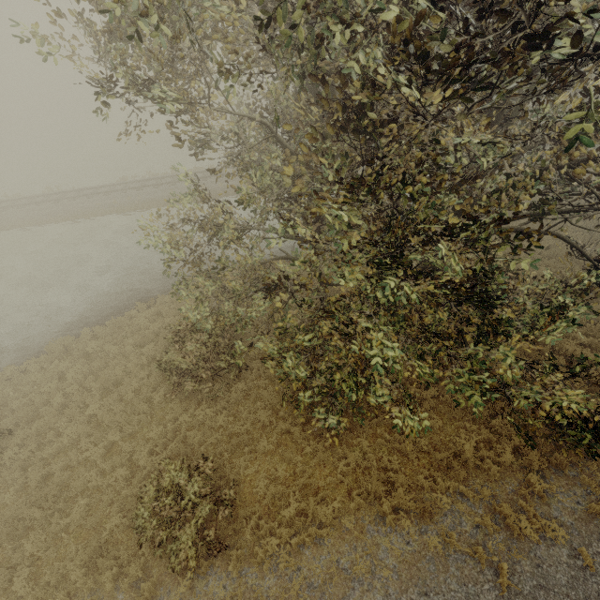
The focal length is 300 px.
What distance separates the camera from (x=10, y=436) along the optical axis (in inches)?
444

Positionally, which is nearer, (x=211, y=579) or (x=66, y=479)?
(x=211, y=579)

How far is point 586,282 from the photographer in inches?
301

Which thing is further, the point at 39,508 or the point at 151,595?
the point at 39,508

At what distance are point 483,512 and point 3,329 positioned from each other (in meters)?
22.9

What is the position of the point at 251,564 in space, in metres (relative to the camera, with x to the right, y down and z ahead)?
(-1.30, 7.15, 8.10)

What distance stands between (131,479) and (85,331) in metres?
8.28

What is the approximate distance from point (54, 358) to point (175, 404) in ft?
23.1

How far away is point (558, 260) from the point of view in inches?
642

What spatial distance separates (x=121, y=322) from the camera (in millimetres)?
15117

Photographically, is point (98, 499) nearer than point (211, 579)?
No

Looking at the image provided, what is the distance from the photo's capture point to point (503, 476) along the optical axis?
9141 millimetres

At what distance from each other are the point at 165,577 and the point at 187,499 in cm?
285

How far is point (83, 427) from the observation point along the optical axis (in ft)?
36.2

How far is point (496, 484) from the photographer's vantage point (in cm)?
899

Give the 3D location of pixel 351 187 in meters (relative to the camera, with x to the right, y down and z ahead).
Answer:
(0.75, -1.64, 4.38)

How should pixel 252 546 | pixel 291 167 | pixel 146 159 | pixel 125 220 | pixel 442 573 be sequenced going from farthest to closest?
pixel 146 159, pixel 125 220, pixel 252 546, pixel 442 573, pixel 291 167

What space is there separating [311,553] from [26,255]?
86.4 feet

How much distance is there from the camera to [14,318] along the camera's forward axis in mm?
16750

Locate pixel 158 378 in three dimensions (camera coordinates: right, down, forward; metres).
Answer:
(-5.91, 3.28, 12.57)

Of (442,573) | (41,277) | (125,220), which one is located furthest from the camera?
(125,220)

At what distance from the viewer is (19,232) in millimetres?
24422
